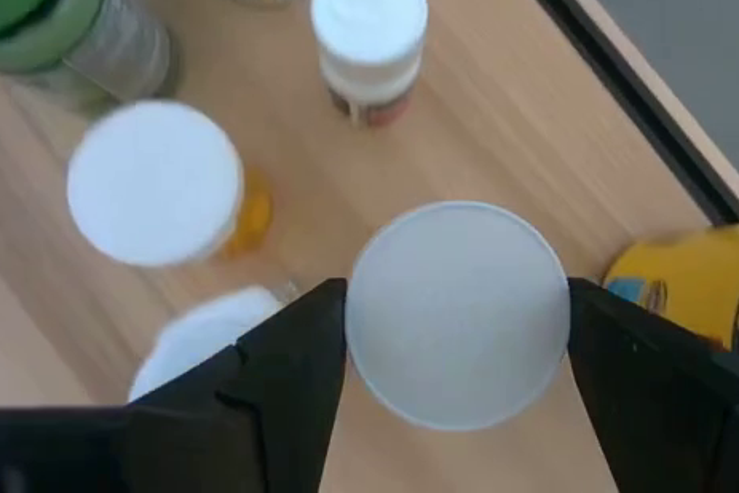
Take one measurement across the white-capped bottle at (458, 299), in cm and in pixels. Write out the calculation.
Actual span ≈ 4.4 cm
Endpoints: (458, 201), (458, 431)
Span in the image = 431 - 201 = 230 px
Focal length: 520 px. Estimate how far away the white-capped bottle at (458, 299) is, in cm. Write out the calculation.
Distance from the camera = focal length × actual span / span in the image = 520 × 4.4 / 230 = 9.9 cm
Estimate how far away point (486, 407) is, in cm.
9.9
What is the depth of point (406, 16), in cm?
14.7
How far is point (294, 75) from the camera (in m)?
0.21
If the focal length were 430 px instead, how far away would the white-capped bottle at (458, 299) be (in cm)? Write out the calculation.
Distance from the camera = focal length × actual span / span in the image = 430 × 4.4 / 230 = 8.2 cm
